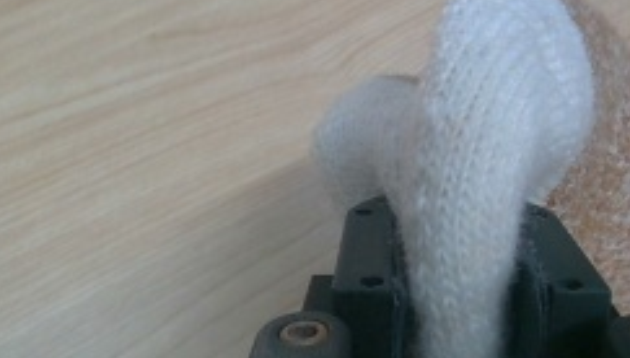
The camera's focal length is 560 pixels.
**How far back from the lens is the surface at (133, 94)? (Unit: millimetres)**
212 mm

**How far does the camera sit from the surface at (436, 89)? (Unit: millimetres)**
87 mm

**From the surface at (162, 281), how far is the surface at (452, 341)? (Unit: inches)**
5 in

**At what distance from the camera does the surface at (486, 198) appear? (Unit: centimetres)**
8 cm

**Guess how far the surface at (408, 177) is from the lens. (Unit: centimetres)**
9 cm

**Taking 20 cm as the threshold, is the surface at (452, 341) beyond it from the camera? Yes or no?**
No

